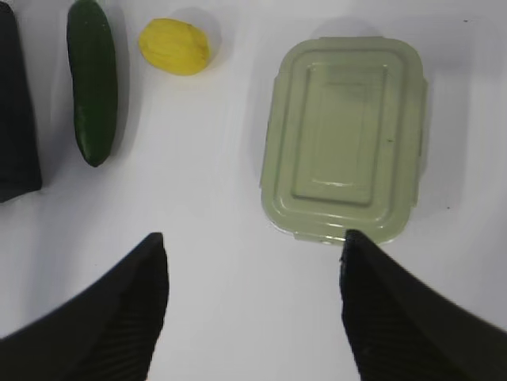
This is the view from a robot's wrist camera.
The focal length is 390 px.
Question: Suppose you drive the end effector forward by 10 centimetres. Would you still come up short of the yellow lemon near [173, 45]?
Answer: yes

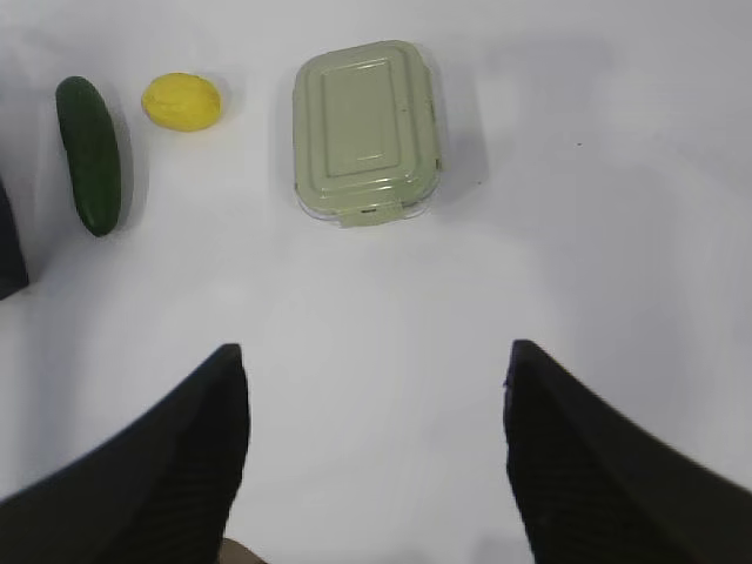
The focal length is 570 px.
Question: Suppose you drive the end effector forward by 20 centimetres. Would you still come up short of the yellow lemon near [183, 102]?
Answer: yes

